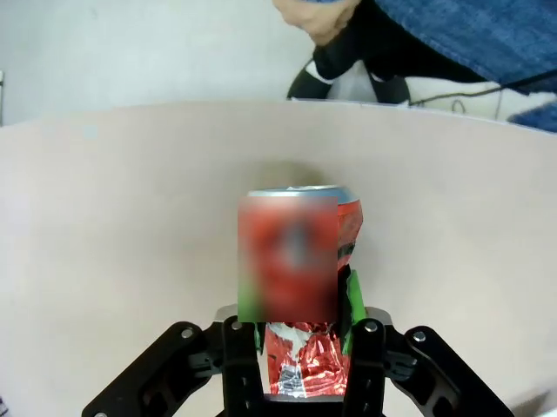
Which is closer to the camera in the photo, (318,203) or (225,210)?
(318,203)

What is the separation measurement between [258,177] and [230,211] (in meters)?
0.026

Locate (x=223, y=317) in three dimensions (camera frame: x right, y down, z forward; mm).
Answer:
(-20, 42, 123)

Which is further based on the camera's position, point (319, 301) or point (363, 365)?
point (319, 301)

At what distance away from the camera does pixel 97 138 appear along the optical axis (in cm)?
16.7

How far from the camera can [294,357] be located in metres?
0.127

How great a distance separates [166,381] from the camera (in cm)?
8.8

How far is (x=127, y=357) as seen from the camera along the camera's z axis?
0.185 m

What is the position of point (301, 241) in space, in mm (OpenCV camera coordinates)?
(11, 10, 119)

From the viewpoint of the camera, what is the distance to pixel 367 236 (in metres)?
0.176

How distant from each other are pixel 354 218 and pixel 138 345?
15.9cm

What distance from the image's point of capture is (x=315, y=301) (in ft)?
0.390

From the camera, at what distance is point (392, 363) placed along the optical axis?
0.099m

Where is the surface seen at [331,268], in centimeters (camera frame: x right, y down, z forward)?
(2.3, 2.1, 11.9)

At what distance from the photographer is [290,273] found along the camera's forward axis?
0.119 meters

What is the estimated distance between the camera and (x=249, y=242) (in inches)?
4.78

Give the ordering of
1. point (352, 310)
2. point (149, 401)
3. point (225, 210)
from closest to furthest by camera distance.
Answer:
point (149, 401)
point (352, 310)
point (225, 210)

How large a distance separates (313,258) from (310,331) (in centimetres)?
3.3

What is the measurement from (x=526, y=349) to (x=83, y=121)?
1.345 ft

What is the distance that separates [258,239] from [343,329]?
5.1cm

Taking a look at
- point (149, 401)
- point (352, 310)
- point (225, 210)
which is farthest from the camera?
point (225, 210)

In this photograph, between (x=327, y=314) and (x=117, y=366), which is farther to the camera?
(x=117, y=366)

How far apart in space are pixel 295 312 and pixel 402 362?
0.148 feet
